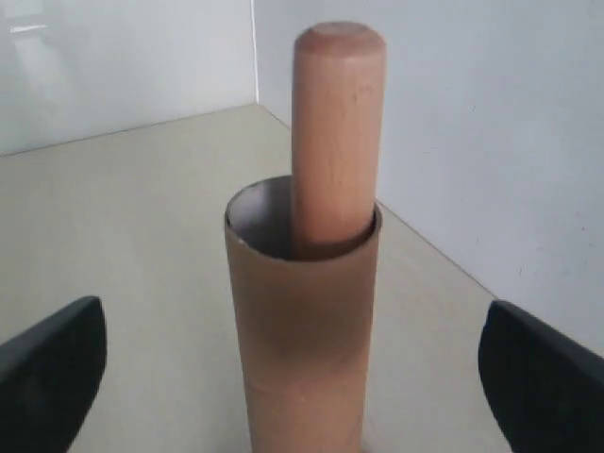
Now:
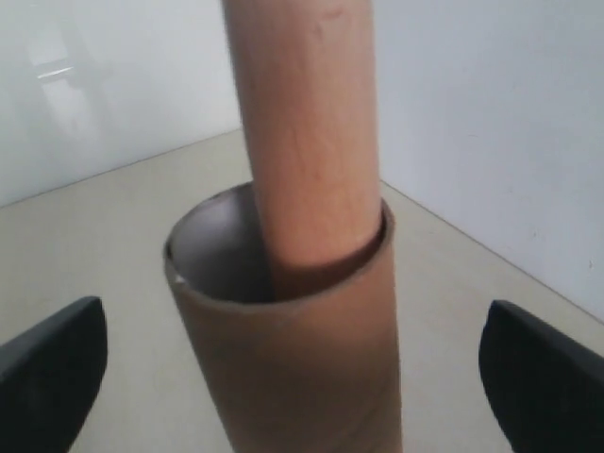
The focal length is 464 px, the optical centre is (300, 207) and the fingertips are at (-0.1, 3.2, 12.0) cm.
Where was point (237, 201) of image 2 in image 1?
[268, 191]
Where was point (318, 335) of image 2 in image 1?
[330, 287]
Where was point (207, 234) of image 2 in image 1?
[248, 211]
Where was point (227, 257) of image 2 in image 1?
[260, 230]
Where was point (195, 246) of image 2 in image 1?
[241, 218]
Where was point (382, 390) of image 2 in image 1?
[361, 334]
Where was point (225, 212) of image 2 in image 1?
[260, 197]
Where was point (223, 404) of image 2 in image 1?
[252, 331]
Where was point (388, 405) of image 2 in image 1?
[363, 347]
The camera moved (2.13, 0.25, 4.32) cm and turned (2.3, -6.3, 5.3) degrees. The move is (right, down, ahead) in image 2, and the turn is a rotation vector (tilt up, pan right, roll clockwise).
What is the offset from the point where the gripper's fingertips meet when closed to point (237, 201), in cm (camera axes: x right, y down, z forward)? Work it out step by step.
In image 1: (268, 191)
Lens distortion: small
With the camera's turn undone = (268, 191) rotated by (-2.3, 6.3, -5.3) degrees = (319, 210)
Shift in x = 319 - 237 = 82 px
Pixels from centre = 319 - 300 = 19 px
Depth = (focal length × move right - pixels from centre × move ahead) / shift = (464 × 2.13 - 19 × 4.32) / 82 = (988.32 - 82.08) / 82 = 906.24 / 82 = 11.1 cm
Right of the camera = (x - centre x) × depth / focal length = (237 - 300) × 11.1 / 464 = -1.5 cm
Down from the camera = (y - centre y) × depth / focal length = (201 - 207) × 11.1 / 464 = -0.1 cm
From the fingertips = (right, down, depth) - fingertips = (-1.5, -0.1, 11.1) - (-0.1, 3.2, 12.0) = (-1.4, -3.3, -0.9) cm
Between the fingers? no
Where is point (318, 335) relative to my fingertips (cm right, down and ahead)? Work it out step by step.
In image 1: (330, 287)
Lens distortion: small
With the camera's turn undone = (330, 287) rotated by (-2.3, 6.3, -5.3) degrees = (391, 302)
Shift in x = 391 - 318 = 73 px
Pixels from centre = 391 - 300 = 91 px
Depth = (focal length × move right - pixels from centre × move ahead) / shift = (464 × 2.13 - 91 × 4.32) / 73 = (988.32 - 393.12) / 73 = 595.2 / 73 = 8.2 cm
Right of the camera = (x - centre x) × depth / focal length = (318 - 300) × 8.2 / 464 = 0.3 cm
Down from the camera = (y - centre y) × depth / focal length = (335 - 207) × 8.2 / 464 = 2.3 cm
From the fingertips = (right, down, depth) - fingertips = (0.3, 2.3, 8.2) - (-0.1, 3.2, 12.0) = (0.4, -0.9, -3.8) cm
Between the fingers? no
